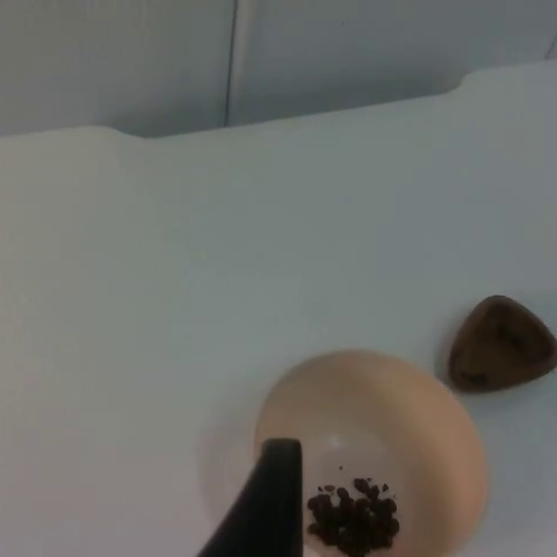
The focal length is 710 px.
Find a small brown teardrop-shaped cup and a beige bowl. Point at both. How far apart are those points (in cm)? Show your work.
Small brown teardrop-shaped cup: at (504, 348), depth ≈ 57.2 cm
Beige bowl: at (369, 417), depth ≈ 50.6 cm
Offset across the image ≈ 12.3 cm
Depth offset = 57.2 - 50.6 = 6.6 cm
Straight-line distance = √(offset across the image² + depth offset²) = √(12.3² + 6.6²) = 14.0 cm
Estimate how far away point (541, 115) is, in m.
0.789
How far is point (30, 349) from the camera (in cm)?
51.9
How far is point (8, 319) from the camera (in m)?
0.532
